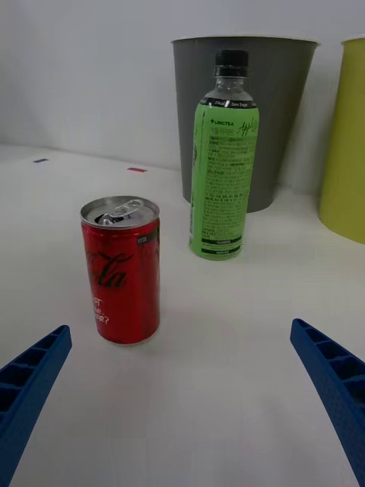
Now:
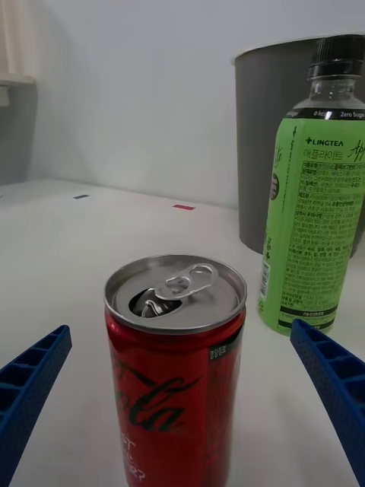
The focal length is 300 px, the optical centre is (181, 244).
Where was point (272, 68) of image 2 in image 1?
[200, 56]
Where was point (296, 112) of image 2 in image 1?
[205, 100]
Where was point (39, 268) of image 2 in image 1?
[14, 221]
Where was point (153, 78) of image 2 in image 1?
[104, 46]
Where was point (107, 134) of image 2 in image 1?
[62, 98]
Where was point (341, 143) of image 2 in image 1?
[232, 123]
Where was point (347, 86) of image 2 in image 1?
[239, 84]
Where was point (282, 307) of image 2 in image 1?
[203, 239]
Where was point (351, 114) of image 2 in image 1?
[238, 104]
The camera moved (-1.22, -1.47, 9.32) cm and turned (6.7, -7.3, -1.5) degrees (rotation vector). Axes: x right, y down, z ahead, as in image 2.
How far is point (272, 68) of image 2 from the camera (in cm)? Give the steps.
Match in image 1: (200, 56)
Lens distortion: small
Corrected for the turn = (200, 56) rotated by (-6.7, 7.3, 1.5) degrees = (241, 100)
Parallax in y = 100 − 68 = 32 px
Pixels from centre = 100 − 244 = -144 px
Depth = (focal length × move down − pixels from centre × move ahead) / parallax = (300 × (-1.47) − (-144) × 9.32) / 32 = (-441 − (-1342.08)) / 32 = 901.08 / 32 = 28.2 cm
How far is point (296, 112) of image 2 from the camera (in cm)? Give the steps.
Match in image 1: (205, 100)
Lens distortion: small
Corrected for the turn = (205, 100) rotated by (-6.7, 7.3, 1.5) degrees = (245, 140)
Parallax in x = 245 − 296 = -51 px
Pixels from centre = 245 − 181 = 64 px
Depth = (focal length × move right − pixels from centre × move ahead) / parallax = (300 × (-1.22) − 64 × 9.32) / (-51) = (-366 − 596.48) / (-51) = -962.48 / (-51) = 18.9 cm
